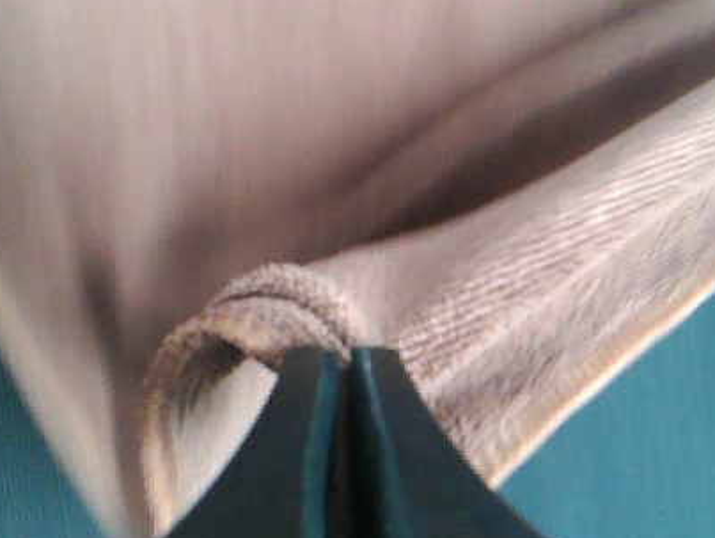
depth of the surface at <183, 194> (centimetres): 22.1
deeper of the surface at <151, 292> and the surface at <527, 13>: surface at <527, 13>
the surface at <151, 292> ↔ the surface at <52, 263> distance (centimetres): 2.5
